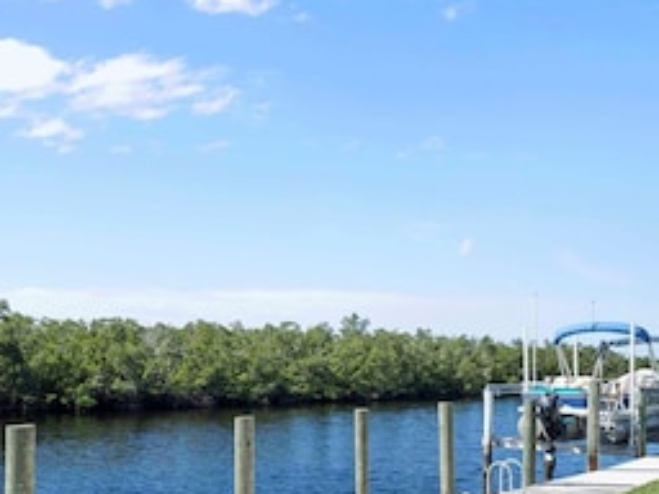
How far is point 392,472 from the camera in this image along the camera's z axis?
111ft

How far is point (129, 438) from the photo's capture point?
5127 cm

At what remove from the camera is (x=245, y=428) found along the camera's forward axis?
12.7 meters

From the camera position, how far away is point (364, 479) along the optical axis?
14.8m

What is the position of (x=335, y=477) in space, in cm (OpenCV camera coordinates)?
(19, 721, 3192)

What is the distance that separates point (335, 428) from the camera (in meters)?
61.4

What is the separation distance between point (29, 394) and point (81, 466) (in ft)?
146

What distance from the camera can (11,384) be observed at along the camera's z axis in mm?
76697

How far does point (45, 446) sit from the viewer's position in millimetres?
45671

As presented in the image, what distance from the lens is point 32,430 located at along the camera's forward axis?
946cm

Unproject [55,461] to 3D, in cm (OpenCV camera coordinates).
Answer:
(-1013, 793, 3726)

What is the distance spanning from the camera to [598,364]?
3491cm

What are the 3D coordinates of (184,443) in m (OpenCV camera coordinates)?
(-6.84, 9.26, 47.79)
